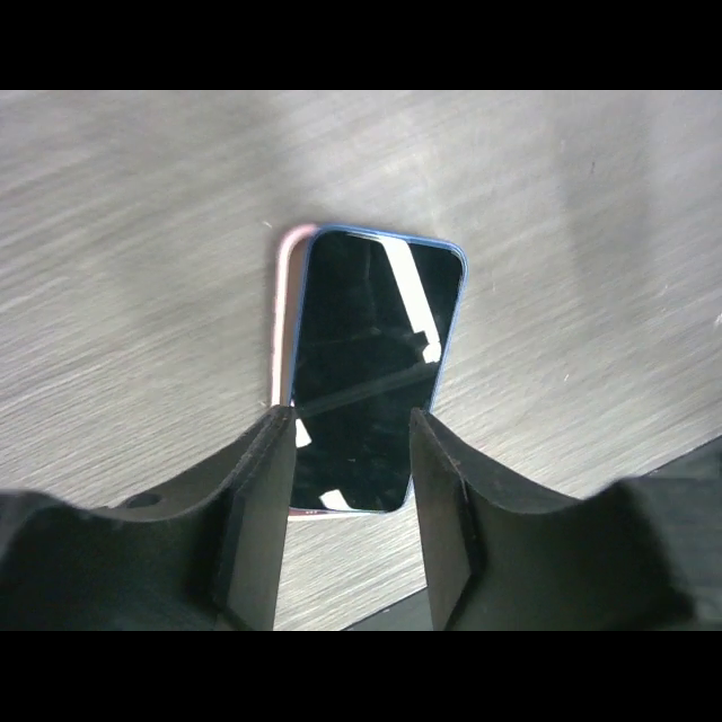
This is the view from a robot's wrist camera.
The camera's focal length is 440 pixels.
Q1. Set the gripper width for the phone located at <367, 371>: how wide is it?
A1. around 73 millimetres

